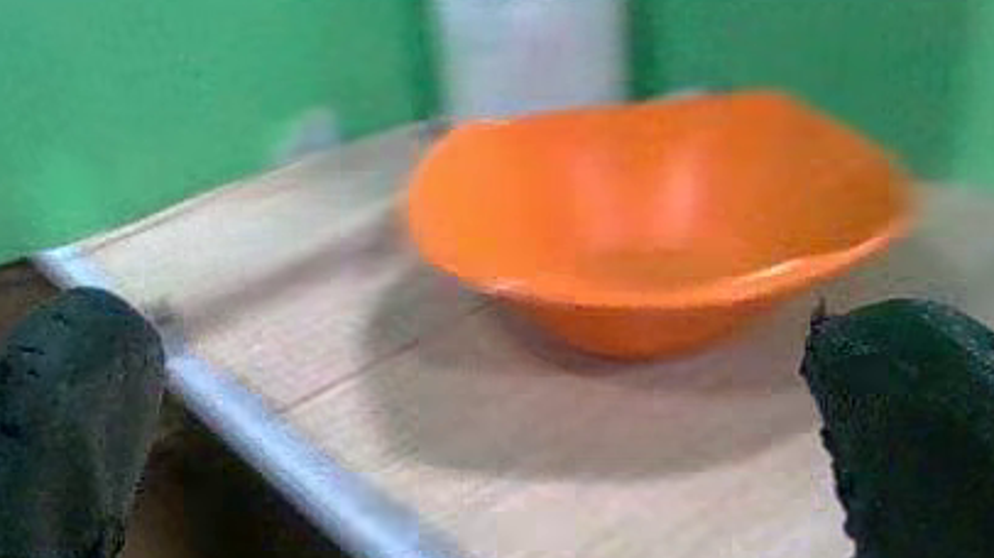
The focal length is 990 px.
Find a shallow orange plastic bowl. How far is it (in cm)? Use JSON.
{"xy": [650, 226], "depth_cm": 44.8}
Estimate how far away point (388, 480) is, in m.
0.33
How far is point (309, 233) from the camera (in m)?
0.51
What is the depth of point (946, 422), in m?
0.08
